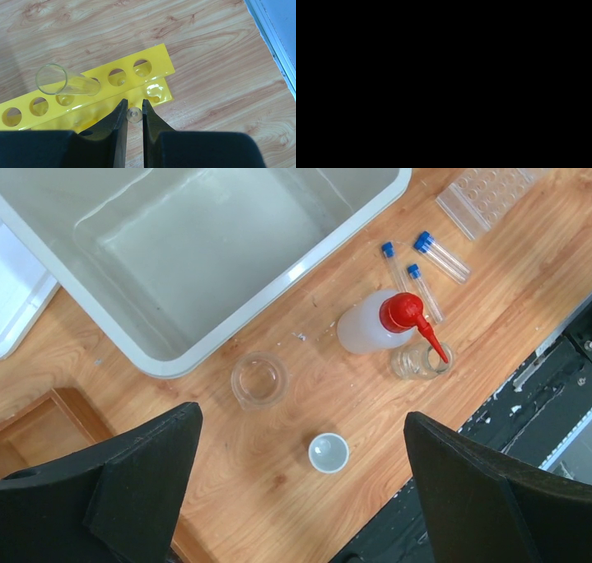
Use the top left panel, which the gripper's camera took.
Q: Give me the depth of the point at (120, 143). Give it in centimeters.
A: 9
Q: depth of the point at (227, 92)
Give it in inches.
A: 11
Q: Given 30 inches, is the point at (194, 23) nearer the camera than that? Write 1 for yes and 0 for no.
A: 1
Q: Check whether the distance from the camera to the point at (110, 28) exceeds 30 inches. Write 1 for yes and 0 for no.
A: 0
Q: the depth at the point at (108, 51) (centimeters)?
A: 28
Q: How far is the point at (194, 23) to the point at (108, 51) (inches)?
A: 6
